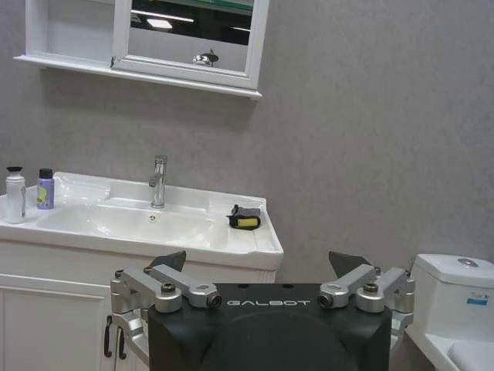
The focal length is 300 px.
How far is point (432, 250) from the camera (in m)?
1.279
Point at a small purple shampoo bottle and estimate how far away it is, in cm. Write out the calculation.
Location: (45, 189)
Endpoints: (45, 168), (45, 209)
Apparent span = 209 - 168 = 41 px
True span ~ 12.7 cm
Distance = focal length * true span / apparent span = 300 * 12.7 / 41 = 92.9 cm
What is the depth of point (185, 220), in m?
1.071
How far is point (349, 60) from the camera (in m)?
1.111
